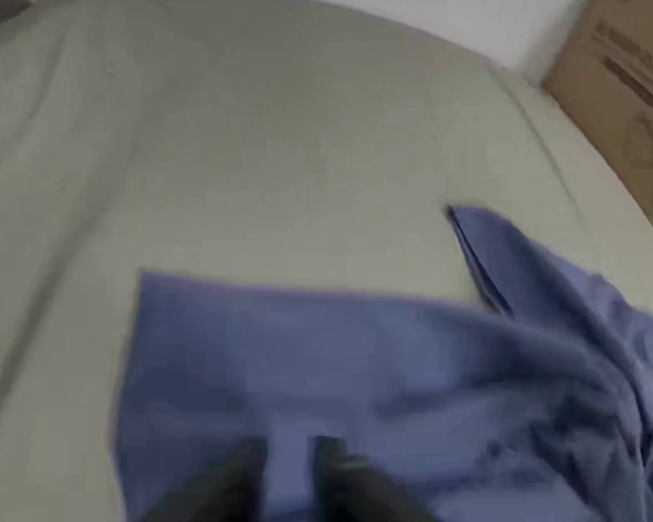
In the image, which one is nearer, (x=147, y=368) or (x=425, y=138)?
(x=147, y=368)

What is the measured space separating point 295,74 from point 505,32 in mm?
851

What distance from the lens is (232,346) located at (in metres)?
0.16

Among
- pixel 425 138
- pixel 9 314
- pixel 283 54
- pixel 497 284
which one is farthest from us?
pixel 283 54

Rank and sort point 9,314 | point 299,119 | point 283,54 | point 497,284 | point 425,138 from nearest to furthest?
1. point 9,314
2. point 497,284
3. point 299,119
4. point 425,138
5. point 283,54

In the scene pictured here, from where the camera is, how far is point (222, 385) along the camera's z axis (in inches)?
5.84

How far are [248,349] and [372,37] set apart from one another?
2.136 ft

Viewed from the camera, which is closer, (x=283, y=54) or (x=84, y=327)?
(x=84, y=327)

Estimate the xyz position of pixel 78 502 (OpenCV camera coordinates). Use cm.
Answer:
(-10.4, 10.2, 10.2)

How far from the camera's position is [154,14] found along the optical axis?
44.6 centimetres

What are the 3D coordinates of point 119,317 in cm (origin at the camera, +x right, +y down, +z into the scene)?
(-10.5, 2.7, 15.9)

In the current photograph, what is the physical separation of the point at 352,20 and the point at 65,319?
0.77m

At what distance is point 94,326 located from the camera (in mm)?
152

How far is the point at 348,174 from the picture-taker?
0.28m

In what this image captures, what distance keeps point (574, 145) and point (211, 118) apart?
2.343 ft

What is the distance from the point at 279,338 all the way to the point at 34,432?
13.0 cm

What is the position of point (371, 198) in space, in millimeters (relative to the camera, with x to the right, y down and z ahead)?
(35, -48, 271)

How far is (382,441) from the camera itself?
149 millimetres

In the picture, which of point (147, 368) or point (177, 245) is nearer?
point (147, 368)

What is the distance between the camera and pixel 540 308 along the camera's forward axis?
242 mm

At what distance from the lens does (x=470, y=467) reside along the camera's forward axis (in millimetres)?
150

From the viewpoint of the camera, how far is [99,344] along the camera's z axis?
14.7cm

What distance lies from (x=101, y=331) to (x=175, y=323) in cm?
4.0
